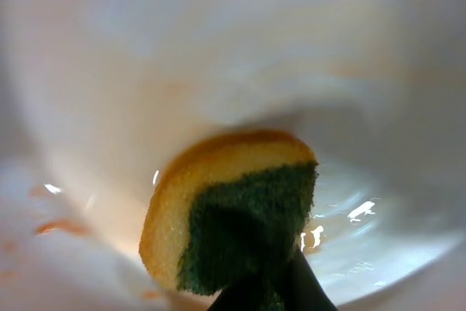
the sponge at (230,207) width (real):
0.046 m.
